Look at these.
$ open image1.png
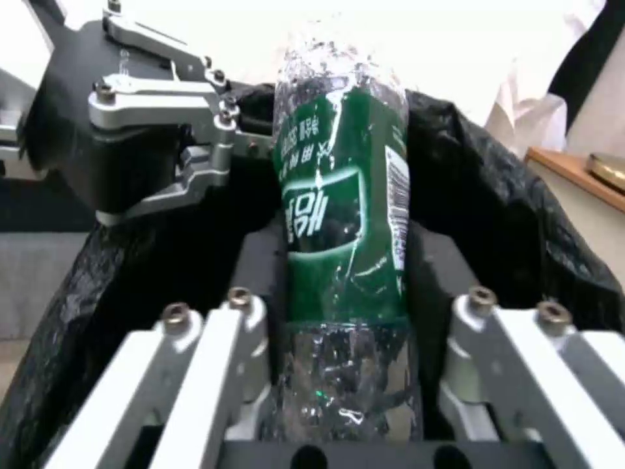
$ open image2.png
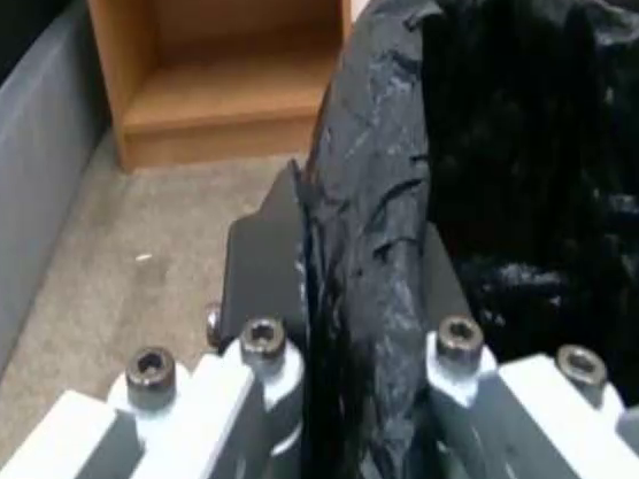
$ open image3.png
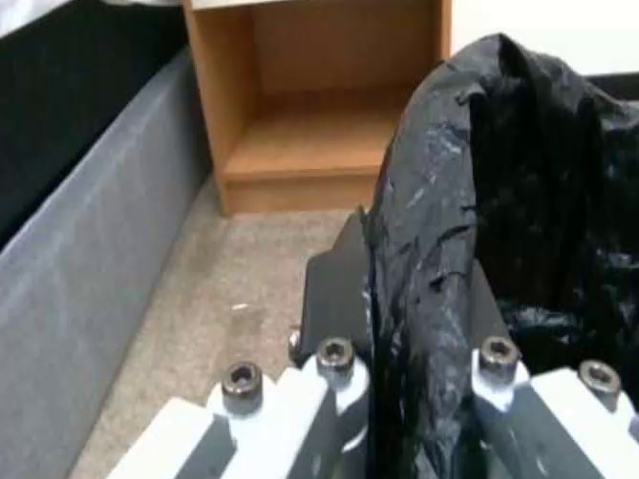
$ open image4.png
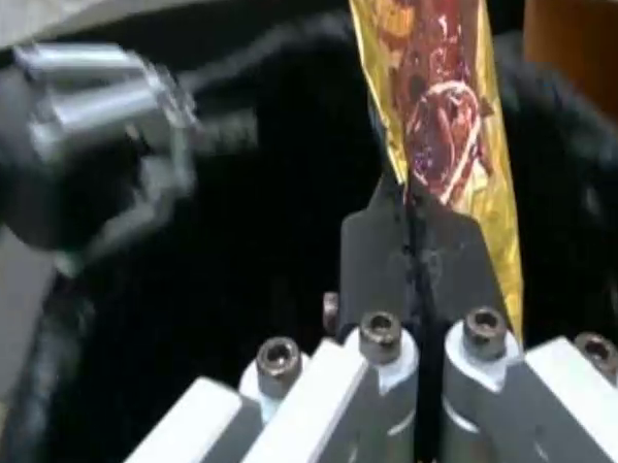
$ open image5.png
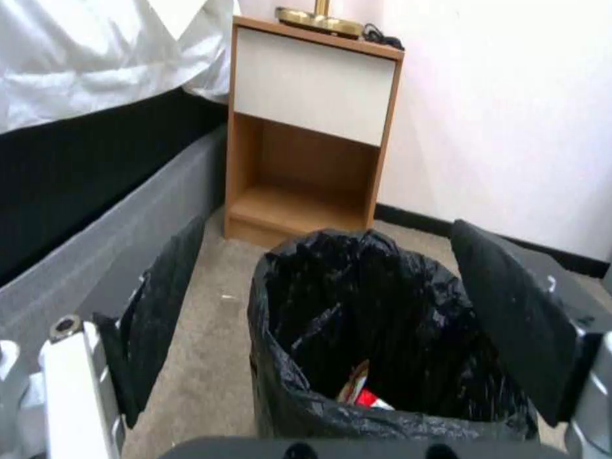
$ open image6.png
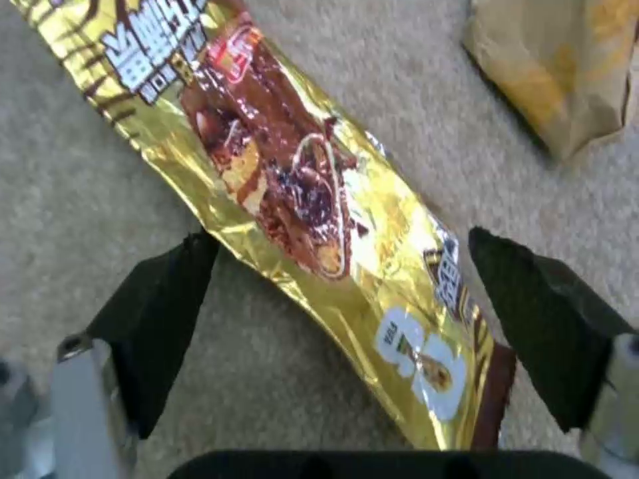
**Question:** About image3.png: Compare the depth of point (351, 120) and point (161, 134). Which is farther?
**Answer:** point (351, 120)

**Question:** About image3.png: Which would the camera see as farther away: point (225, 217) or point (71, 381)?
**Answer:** point (225, 217)

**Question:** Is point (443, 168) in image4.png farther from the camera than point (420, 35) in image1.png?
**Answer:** no

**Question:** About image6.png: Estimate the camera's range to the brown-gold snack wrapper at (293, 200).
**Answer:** approx. 12.1 centimeters

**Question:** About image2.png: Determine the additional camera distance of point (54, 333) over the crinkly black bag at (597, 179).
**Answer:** approx. 47.1 centimeters

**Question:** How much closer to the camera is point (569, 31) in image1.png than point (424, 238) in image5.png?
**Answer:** 31.3 centimeters

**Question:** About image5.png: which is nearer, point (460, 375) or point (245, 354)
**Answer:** point (460, 375)

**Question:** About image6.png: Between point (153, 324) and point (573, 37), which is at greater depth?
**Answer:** point (573, 37)

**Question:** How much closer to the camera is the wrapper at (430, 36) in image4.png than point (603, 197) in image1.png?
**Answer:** 48.1 centimeters

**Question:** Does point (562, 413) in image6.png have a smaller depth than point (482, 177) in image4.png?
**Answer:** yes

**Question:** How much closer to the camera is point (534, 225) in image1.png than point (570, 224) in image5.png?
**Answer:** 92.0 centimeters

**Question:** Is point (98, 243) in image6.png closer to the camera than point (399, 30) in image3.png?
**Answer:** yes

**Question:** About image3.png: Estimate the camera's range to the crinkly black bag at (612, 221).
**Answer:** approx. 19.9 centimeters

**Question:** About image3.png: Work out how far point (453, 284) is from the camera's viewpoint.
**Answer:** approx. 10.2 centimeters

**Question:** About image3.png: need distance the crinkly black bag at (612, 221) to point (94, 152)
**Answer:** approx. 61.8 centimeters

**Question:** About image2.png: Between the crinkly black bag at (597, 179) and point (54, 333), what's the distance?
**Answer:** approx. 65.5 centimeters

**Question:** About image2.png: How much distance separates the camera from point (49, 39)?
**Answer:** approx. 85.3 centimeters

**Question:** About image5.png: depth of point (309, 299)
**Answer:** approx. 41.4 centimeters

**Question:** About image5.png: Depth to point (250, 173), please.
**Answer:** approx. 103.4 centimeters

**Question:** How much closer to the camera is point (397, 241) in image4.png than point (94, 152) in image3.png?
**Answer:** 52.0 centimeters

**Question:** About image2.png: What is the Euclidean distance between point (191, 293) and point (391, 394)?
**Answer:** approx. 66.2 centimeters

